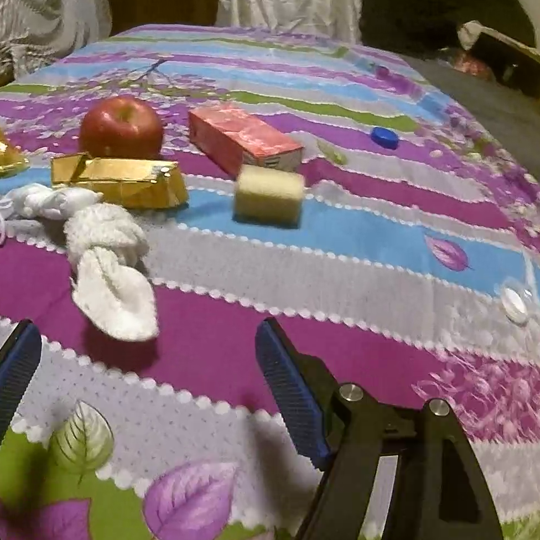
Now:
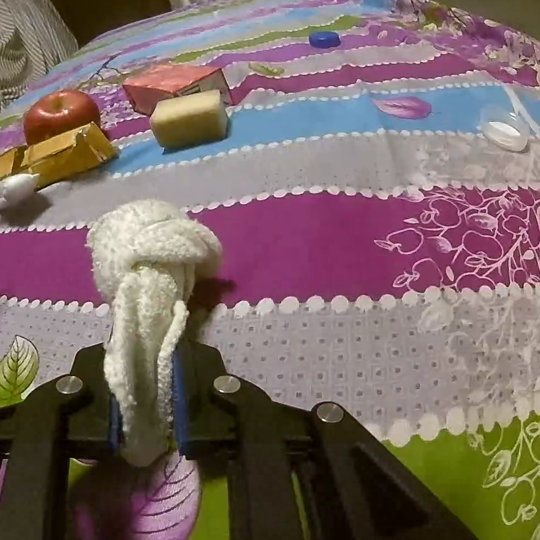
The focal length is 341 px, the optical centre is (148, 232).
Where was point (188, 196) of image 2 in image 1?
[266, 290]
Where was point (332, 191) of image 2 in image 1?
[385, 334]
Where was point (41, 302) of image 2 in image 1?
[107, 367]
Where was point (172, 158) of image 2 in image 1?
[244, 231]
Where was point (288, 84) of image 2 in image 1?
[352, 182]
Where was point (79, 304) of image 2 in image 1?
[157, 383]
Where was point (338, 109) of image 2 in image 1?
[397, 235]
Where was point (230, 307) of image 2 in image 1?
hidden
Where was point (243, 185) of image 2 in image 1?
[316, 297]
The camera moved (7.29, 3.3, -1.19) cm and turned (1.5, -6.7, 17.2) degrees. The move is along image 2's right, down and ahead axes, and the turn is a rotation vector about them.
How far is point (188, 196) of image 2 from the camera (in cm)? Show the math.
In image 1: (266, 290)
Lens distortion: too large to triangulate
Depth ≈ 18.4 cm
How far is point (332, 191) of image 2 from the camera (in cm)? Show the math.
In image 1: (385, 334)
Lens distortion: too large to triangulate
Depth ≈ 14.1 cm
